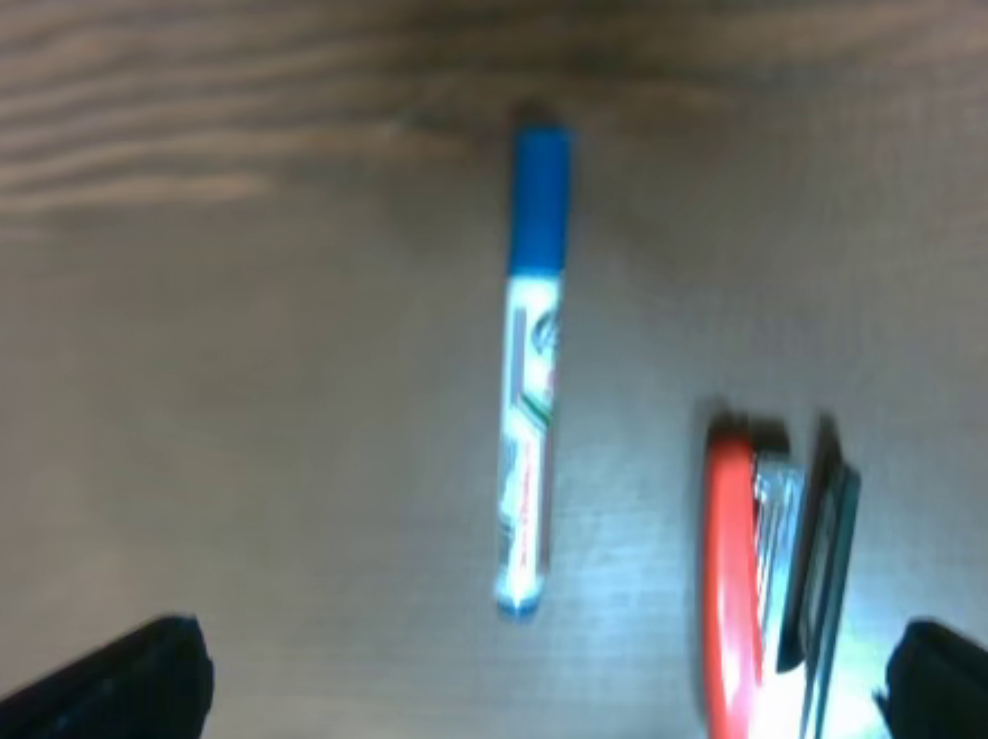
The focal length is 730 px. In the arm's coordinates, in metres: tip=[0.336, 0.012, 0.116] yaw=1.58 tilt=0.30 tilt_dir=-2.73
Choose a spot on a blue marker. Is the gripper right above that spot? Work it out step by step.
Blue marker: pixel (541, 144)
Going straight down, the gripper lands at: (587, 439)
Gap right in the picture ≈ -0.013 m
Gap up in the picture ≈ 0.082 m
Picture right, in the arm's axes = (cos(yaw), sin(yaw)) = (cos(1.58), sin(1.58)) = (-0.009, 1.000)
Picture up, in the arm's axes = (-sin(yaw), cos(yaw)) = (-1.000, -0.009)
Move = gap right × picture right + gap up × picture up = -0.013 × (-0.009, 1.000) + 0.082 × (-1.000, -0.009) = (-0.082, -0.014) m
Target = tip + move = (0.336, 0.012) + (-0.082, -0.014) = (0.254, -0.002) m
Distance to move = √((-0.082)² + (-0.014)²) = 0.083 m
Lined up (within 0.02 m)? 0.083 ≥ 0.02, so no
